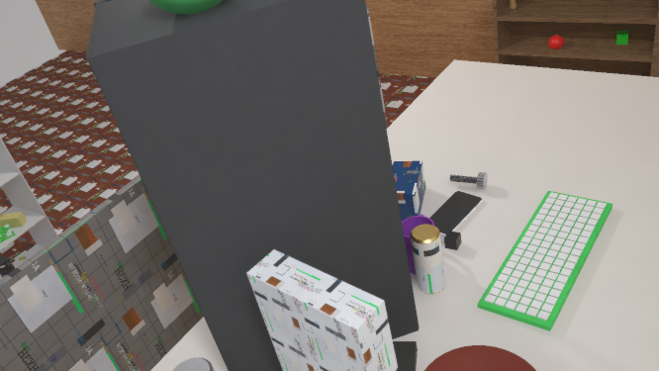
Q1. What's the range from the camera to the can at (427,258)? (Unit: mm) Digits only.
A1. 1118

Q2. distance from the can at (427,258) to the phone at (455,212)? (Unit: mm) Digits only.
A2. 255

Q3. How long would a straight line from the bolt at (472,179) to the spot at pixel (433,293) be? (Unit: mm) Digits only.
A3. 340

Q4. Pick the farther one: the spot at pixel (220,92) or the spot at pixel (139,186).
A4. spot at pixel (139,186)

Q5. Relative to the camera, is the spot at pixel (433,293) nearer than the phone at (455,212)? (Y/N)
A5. Y

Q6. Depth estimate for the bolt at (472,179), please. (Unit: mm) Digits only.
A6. 1400

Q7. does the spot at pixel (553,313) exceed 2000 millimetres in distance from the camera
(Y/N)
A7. N

